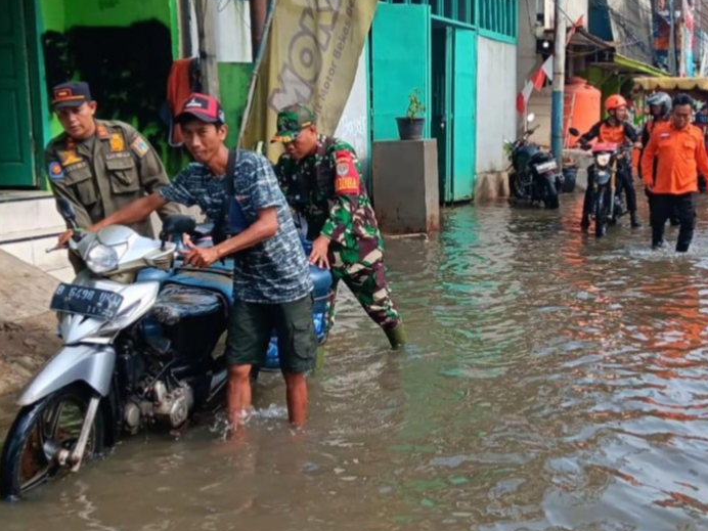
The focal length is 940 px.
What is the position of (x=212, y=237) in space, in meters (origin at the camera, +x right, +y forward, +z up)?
(-0.72, 4.77, 0.14)

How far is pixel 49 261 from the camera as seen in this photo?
26.5 feet

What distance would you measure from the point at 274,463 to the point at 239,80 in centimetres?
533

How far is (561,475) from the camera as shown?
415 cm

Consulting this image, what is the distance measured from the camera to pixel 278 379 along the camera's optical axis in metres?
5.78

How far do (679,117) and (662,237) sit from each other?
5.10 feet

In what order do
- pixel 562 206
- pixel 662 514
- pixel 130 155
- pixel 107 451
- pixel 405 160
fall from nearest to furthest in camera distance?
1. pixel 662 514
2. pixel 107 451
3. pixel 130 155
4. pixel 405 160
5. pixel 562 206

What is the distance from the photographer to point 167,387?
14.5 feet

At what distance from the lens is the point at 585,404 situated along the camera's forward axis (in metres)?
5.13

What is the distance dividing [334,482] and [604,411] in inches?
66.5

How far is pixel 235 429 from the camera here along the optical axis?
4.68m

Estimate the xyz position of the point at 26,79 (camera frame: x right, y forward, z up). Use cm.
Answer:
(-304, 877, 172)

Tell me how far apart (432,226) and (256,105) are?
15.4ft

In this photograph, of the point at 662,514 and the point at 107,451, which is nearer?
the point at 662,514

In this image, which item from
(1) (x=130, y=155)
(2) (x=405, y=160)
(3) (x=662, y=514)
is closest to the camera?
(3) (x=662, y=514)

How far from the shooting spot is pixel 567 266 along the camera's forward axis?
31.7ft

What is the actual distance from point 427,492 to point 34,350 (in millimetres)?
2859

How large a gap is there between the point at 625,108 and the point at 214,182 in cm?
884

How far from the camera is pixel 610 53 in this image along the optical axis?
2278cm

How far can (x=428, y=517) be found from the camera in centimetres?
374

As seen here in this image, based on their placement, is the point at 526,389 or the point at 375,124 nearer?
the point at 526,389

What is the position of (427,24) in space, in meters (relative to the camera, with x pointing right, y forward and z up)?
(1.05, 13.59, 3.48)

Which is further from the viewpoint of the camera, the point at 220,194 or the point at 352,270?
the point at 352,270
